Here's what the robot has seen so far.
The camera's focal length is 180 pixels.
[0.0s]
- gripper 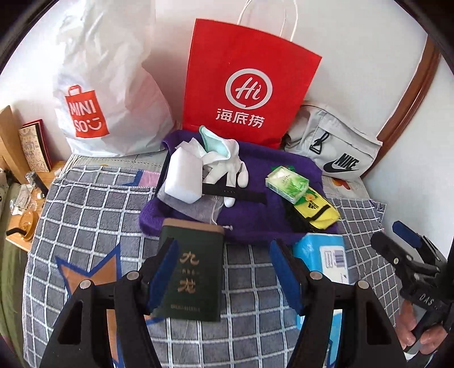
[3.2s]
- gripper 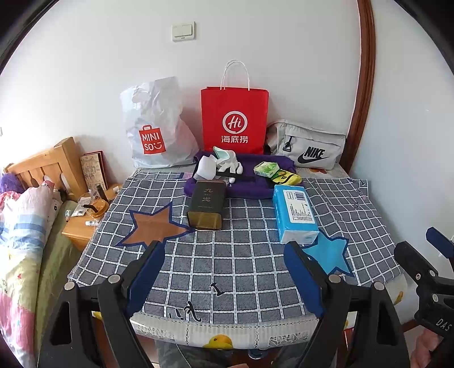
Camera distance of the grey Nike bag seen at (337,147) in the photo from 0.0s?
The distance between the lens and the grey Nike bag seen at (337,147) in the photo from 0.0s is 355 millimeters.
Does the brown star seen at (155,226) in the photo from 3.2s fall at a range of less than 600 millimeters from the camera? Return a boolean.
true
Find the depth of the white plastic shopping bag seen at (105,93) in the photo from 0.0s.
The white plastic shopping bag seen at (105,93) in the photo from 0.0s appears at a camera distance of 168 millimeters.
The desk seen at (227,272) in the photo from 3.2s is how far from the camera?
The distance between the camera and the desk seen at (227,272) in the photo from 3.2s comes out to 330 millimeters.
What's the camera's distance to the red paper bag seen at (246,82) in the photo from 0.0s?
The depth of the red paper bag seen at (246,82) in the photo from 0.0s is 255 millimeters.
